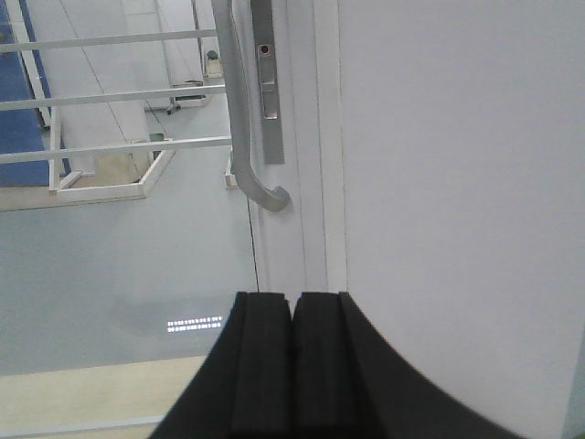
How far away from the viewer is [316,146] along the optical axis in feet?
1.920

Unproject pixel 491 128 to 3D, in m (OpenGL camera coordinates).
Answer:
(0.265, 0.098, -0.603)

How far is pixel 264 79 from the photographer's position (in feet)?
1.792

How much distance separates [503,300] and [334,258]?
276 mm

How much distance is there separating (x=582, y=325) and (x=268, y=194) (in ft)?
1.820

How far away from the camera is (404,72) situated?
1.868ft

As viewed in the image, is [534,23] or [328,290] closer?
[534,23]

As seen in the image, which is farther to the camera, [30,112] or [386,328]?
[386,328]

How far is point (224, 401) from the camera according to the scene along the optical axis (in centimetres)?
7.6

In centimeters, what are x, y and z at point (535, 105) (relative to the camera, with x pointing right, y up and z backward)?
(31.7, 12.6, -59.4)

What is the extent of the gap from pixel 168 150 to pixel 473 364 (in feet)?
1.906

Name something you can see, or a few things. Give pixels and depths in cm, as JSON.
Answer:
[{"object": "handle", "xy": [239, 118], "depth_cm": 51.7}]

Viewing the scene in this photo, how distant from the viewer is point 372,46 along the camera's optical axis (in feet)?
1.818

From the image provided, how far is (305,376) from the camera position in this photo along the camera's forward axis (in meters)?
0.085

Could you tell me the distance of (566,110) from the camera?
1.957 ft

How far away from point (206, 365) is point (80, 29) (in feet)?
1.808

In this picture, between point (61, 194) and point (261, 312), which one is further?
point (61, 194)

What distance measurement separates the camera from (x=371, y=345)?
3.58 inches
